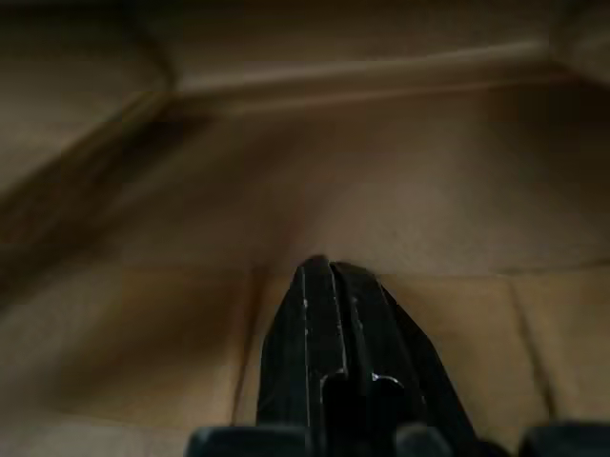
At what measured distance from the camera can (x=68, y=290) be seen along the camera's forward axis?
11.6cm

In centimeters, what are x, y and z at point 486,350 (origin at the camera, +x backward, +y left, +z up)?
(-8.8, -4.4, -2.9)

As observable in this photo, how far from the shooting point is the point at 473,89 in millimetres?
127

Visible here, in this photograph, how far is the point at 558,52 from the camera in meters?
0.117

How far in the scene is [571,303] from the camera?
0.089 meters

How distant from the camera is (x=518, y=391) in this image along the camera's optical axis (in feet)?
0.269

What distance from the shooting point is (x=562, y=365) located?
82 millimetres

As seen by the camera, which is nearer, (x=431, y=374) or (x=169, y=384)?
(x=431, y=374)

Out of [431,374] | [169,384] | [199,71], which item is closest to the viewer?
[431,374]

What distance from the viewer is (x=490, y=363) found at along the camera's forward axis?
87 mm

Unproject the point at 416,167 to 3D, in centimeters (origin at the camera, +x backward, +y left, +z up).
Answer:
(-11.9, -3.7, 1.9)

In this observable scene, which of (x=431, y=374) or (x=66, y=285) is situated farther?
(x=66, y=285)

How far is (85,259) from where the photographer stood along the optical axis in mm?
121

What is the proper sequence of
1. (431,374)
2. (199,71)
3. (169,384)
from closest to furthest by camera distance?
(431,374) → (169,384) → (199,71)

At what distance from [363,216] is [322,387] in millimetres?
64

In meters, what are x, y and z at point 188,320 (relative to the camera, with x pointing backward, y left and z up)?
(-0.104, 0.031, -0.026)

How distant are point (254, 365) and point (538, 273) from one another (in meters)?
0.076

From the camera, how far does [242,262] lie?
0.113m

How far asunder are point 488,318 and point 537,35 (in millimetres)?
93

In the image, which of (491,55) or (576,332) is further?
(491,55)

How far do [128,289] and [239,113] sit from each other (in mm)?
78

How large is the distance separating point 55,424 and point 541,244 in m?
0.133
